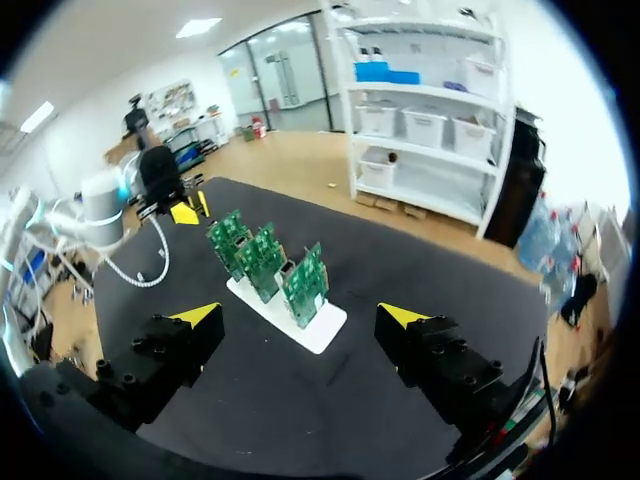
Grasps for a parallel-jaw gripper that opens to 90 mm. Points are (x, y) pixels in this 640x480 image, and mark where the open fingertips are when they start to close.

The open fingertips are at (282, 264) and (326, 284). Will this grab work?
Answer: Yes

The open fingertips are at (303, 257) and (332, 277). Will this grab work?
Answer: Yes

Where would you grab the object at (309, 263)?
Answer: [[278, 301], [326, 253]]

